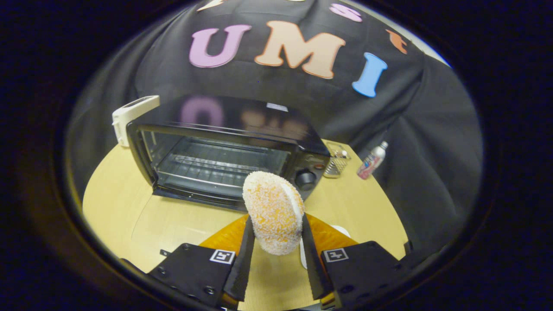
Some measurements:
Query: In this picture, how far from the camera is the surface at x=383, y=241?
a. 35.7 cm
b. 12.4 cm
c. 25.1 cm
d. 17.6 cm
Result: c. 25.1 cm
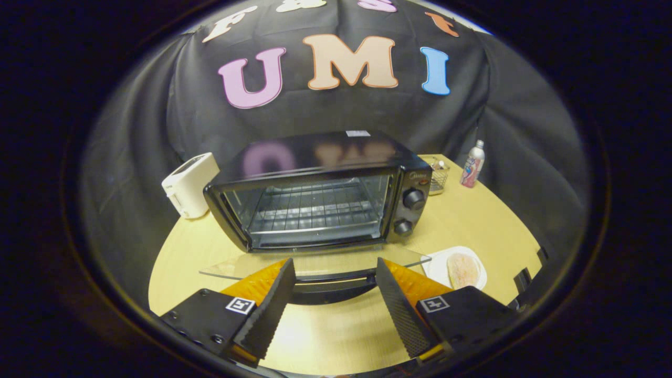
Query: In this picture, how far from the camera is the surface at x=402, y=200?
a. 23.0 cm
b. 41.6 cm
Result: a. 23.0 cm
